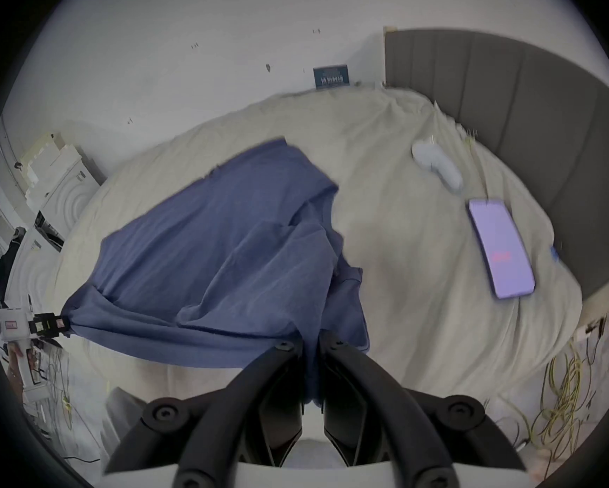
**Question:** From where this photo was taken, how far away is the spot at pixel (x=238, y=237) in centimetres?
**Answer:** Somewhere near 29.1 centimeters.

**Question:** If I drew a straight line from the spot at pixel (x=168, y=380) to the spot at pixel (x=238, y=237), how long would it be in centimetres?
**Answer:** Best guess: 24.0 centimeters.

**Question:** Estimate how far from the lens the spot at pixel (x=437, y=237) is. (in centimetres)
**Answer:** Somewhere near 22.7 centimeters.

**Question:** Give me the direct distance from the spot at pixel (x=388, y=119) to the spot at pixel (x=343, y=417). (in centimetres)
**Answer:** About 55.9 centimeters, straight-line.

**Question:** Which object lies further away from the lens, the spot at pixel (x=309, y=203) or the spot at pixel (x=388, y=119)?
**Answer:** The spot at pixel (x=388, y=119) sits farther back.

